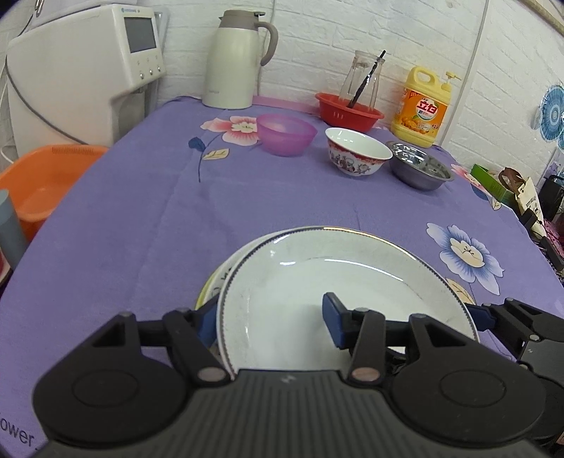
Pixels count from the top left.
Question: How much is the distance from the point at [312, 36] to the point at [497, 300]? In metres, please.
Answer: 0.731 m

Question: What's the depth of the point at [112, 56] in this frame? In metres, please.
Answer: 0.348 m

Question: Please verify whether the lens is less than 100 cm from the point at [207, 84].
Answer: yes

